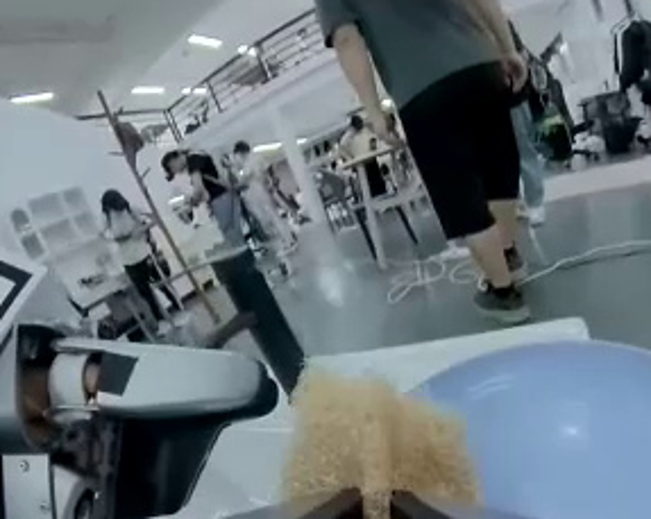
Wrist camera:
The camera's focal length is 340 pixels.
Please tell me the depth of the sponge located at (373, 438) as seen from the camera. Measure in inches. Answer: Somewhere near 3.8 inches.
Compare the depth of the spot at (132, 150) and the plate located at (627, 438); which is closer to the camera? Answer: The plate located at (627, 438) is nearer.
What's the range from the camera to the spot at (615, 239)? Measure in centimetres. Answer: Around 134.1 centimetres.
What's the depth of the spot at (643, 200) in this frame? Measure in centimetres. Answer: 161.2 centimetres or so.
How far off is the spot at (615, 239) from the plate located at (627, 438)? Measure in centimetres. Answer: It's about 174.0 centimetres.
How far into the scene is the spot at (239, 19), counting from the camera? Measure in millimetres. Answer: Somewhere near 6049 millimetres.
